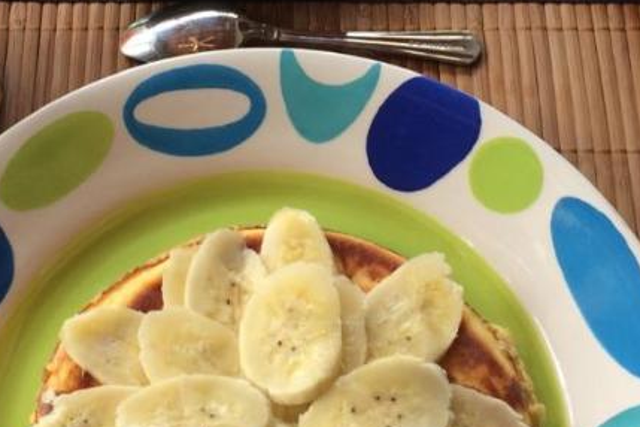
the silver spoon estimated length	12 cm
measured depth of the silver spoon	67 cm
